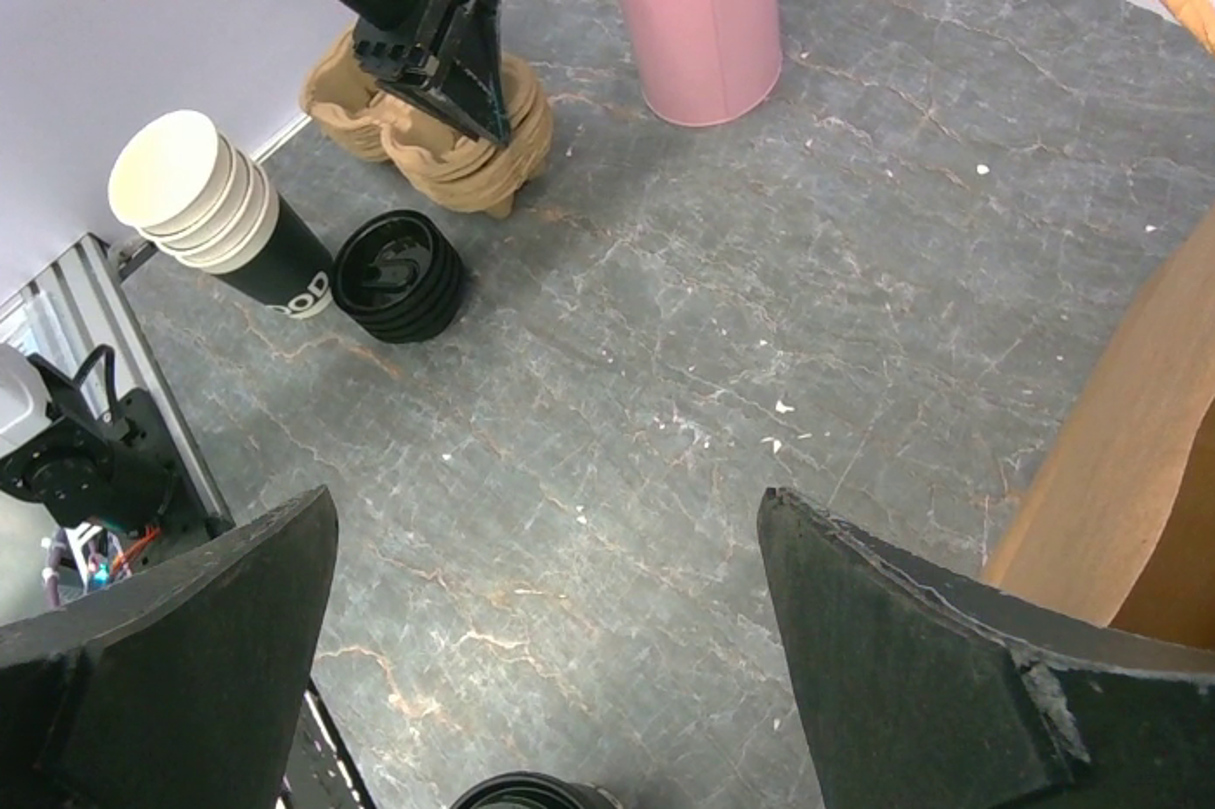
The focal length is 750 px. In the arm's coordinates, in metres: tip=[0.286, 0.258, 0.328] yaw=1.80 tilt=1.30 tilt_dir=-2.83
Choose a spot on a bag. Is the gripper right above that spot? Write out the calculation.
Bag: at (1193, 568)
Where the gripper would land: (709, 652)
Error right in the picture ≈ 0.244 m
Error up in the picture ≈ 0.032 m
Picture right, in the arm's axes = (cos(yaw), sin(yaw)) = (cos(1.80), sin(1.80)) = (-0.227, 0.974)
Picture up, in the arm's axes = (-sin(yaw), cos(yaw)) = (-0.974, -0.227)
Move = error right × picture right + error up × picture up = 0.244 × (-0.227, 0.974) + 0.032 × (-0.974, -0.227) = (-0.087, 0.230) m
Target = tip + move = (0.286, 0.258) + (-0.087, 0.230) = (0.199, 0.488) m
Distance to move = √((-0.087)² + 0.230²) = 0.246 m
Lined up (within 0.02 m)? 0.246 ≥ 0.02, so no
